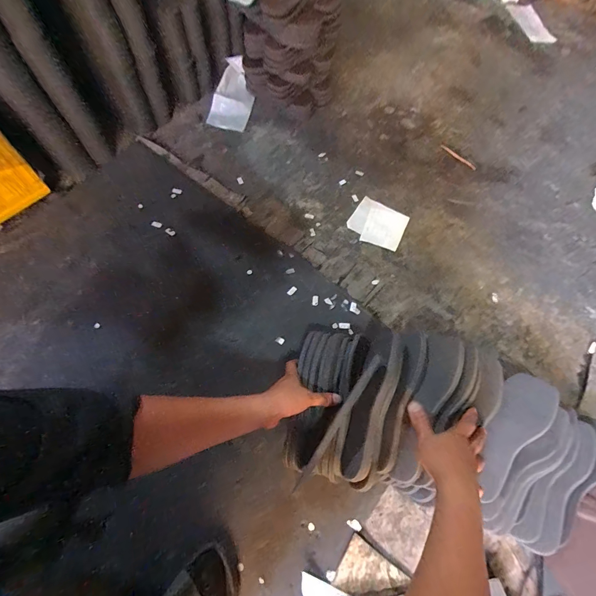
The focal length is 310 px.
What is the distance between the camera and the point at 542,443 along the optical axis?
520mm

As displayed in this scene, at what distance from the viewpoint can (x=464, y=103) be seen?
3.551 feet

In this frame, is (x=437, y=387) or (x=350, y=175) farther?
(x=350, y=175)

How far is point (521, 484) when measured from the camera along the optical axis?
0.50 meters

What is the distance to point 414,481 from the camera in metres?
0.47

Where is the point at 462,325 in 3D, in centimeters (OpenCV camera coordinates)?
(37.6, 6.2, 71.4)

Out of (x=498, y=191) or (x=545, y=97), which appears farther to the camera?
(x=545, y=97)

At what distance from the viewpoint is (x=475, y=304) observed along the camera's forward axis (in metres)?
0.74

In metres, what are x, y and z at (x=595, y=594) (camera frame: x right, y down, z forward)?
(0.438, 0.437, 0.460)

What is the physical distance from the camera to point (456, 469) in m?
0.38

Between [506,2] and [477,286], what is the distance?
1.47 m

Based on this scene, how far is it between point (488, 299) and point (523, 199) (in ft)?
1.20

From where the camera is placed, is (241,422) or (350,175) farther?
(350,175)

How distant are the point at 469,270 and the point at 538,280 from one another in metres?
0.17

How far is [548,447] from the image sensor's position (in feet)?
1.71

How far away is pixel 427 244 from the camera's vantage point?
811 mm

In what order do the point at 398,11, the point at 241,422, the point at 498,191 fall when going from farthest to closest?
the point at 398,11, the point at 498,191, the point at 241,422

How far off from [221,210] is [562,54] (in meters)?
1.48

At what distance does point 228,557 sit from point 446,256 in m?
0.78

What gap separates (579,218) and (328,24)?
2.794ft

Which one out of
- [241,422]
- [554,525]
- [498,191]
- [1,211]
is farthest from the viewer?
[498,191]

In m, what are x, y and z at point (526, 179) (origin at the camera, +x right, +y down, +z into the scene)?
(0.673, -0.350, 0.923)

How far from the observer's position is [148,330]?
27.73 inches
